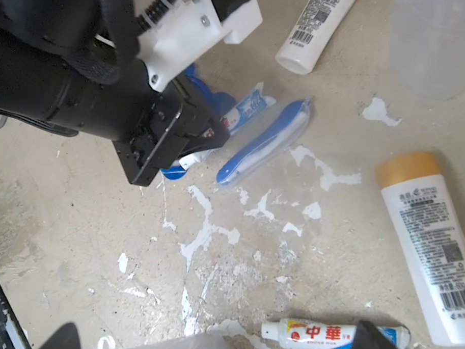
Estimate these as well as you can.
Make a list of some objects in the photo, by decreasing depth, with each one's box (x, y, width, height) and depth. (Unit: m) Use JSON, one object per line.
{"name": "toothpaste tube", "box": [179, 82, 97, 88], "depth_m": 0.327}
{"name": "toothpaste tube", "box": [216, 99, 95, 86], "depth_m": 0.307}

